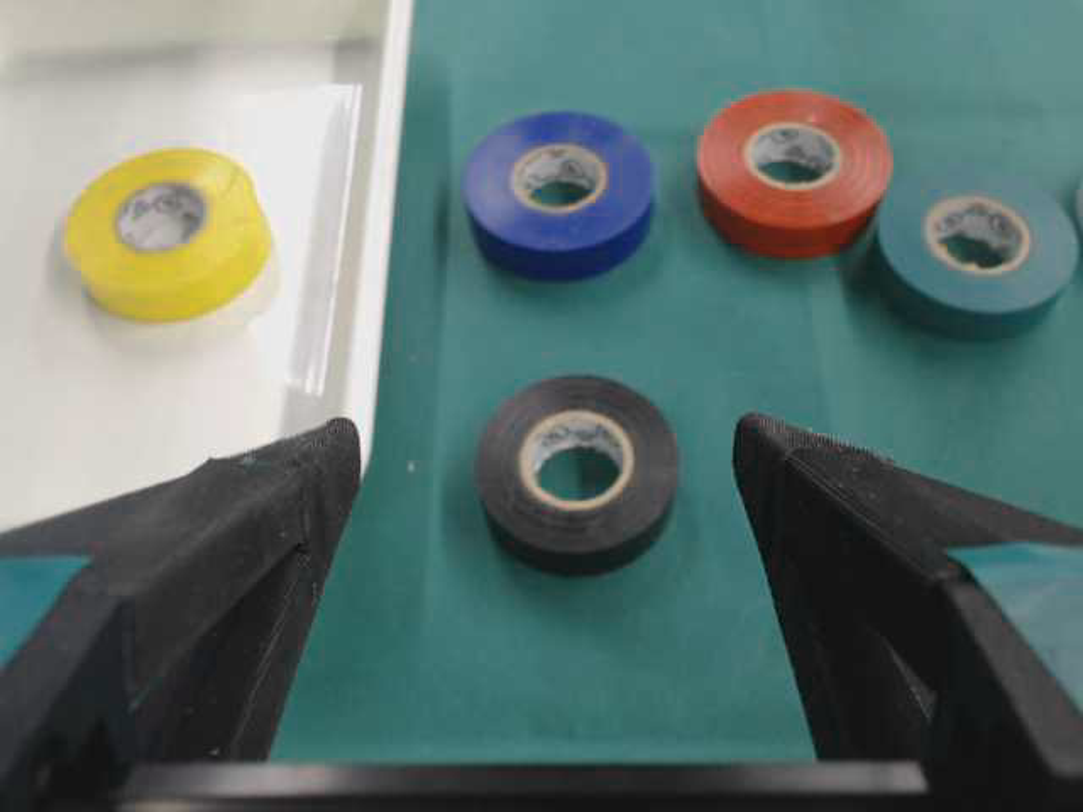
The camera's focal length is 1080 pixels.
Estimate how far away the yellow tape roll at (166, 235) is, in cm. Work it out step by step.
Physical size ≈ 7.1 cm
Edge pixels: (81, 273), (257, 198)
Apparent size = √((257 − 81)² + (273 − 198)²) = 191 px
Depth = focal length × physical size / apparent size = 1080 × 7.1 / 191 = 40.1 cm
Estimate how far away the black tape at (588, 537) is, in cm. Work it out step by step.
Physical size ≈ 6.5 cm
Edge pixels: (476, 476), (677, 476)
Apparent size = 677 − 476 = 201 px
Depth = focal length × physical size / apparent size = 1080 × 6.5 / 201 = 34.9 cm
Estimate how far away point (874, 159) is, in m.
0.41
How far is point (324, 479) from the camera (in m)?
0.15
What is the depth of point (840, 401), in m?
0.38
